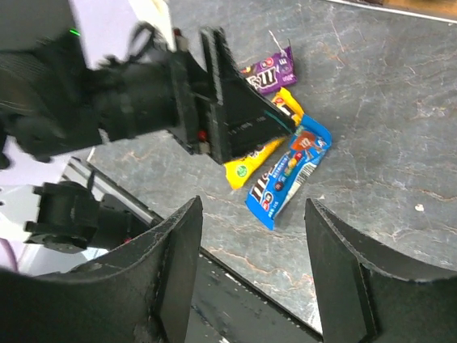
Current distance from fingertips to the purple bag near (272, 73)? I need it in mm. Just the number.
316
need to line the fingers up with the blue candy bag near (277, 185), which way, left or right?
right
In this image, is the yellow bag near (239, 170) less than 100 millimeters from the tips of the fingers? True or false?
false
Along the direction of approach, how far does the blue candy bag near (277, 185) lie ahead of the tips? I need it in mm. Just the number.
126
